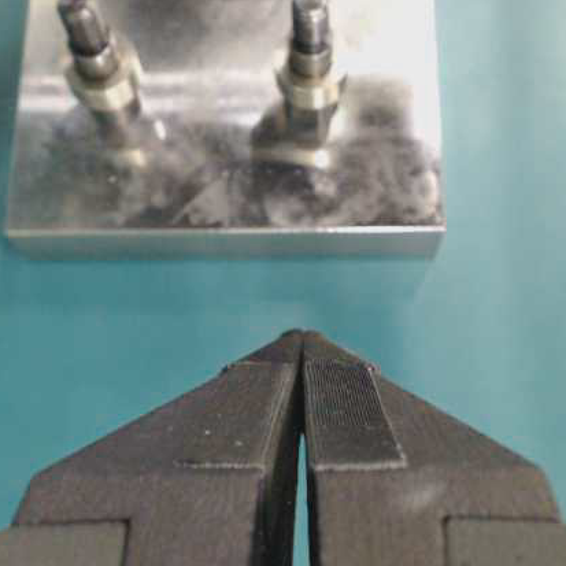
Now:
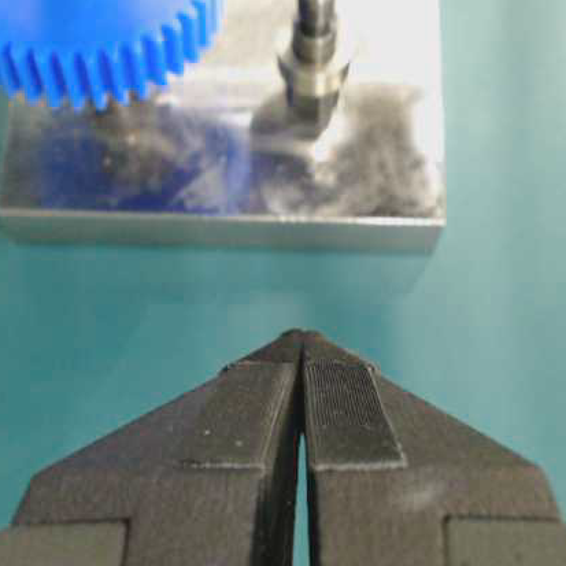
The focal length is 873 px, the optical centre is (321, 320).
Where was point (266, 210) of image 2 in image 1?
[269, 222]
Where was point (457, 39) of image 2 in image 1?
[453, 42]
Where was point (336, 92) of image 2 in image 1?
[334, 103]
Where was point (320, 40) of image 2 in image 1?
[316, 56]
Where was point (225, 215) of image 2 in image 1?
[229, 229]
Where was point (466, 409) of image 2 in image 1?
[470, 411]
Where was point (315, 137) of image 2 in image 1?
[315, 148]
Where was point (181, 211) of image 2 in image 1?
[186, 226]
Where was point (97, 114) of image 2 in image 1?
[101, 132]
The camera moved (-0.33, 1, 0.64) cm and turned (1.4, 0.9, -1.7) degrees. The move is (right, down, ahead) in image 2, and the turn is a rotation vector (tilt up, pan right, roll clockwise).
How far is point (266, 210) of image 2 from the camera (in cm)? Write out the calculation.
Same point in image 1: (269, 222)
Lens distortion: small
Corrected for the turn = (269, 222) rotated by (-1.4, -0.9, 1.7) degrees = (258, 242)
Shift in y = 242 - 210 = 32 px
Pixels from centre = 242 - 320 = -78 px
Depth = (focal length * move down - pixels from centre * move ahead) / shift = (873 * 1 - (-78) * 0.64) / 32 = (873 - (-49.92)) / 32 = 922.92 / 32 = 28.8 cm
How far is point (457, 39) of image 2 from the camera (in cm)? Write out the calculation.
Same point in image 1: (453, 42)
Lens distortion: small
Corrected for the turn = (453, 42) rotated by (-1.4, -0.9, 1.7) degrees = (446, 70)
Shift in y = 70 - 39 = 31 px
Pixels from centre = 70 - 320 = -250 px
Depth = (focal length * move down - pixels from centre * move ahead) / shift = (873 * 1 - (-250) * 0.64) / 31 = (873 - (-160)) / 31 = 1033 / 31 = 33.3 cm
